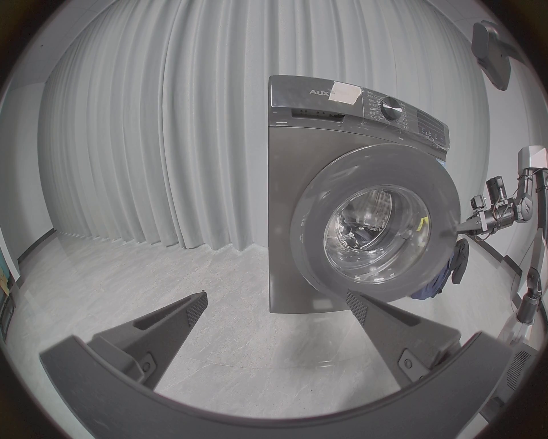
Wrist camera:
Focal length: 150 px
Relative to the camera, is the point at (318, 143) nearer than the machine @ (296, 200)? yes
Depth to the point at (193, 251), please. Report lengths in cm. 101.1 centimetres
Estimate the distance from the camera to the point at (198, 341). Report lengths in cm. 46.7 centimetres
Depth reading at the point at (217, 97)? Report lengths in cm. 65.1 centimetres
depth of the point at (208, 209)
Report lengths in cm. 91.5 centimetres
If you measured straight from the point at (198, 341) to the machine @ (296, 200) with a ruler, what would you get? Report lengths in cm. 67.5 centimetres
Is the distance from the camera to the point at (207, 194) greater than the distance to the point at (284, 260)? yes
